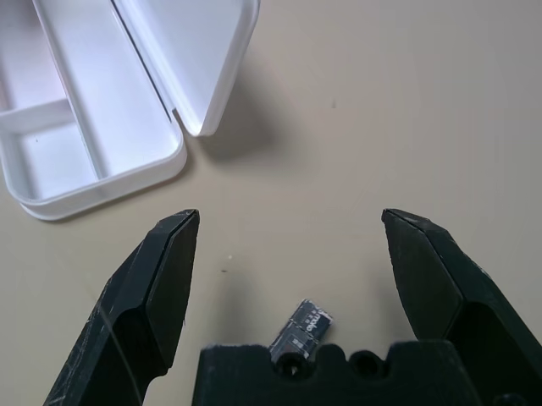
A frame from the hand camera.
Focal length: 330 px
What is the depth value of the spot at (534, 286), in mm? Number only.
176
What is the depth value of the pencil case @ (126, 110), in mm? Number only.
196
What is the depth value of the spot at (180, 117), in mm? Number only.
185
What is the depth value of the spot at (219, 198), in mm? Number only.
180
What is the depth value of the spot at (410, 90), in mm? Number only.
233
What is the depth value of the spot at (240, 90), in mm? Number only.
217
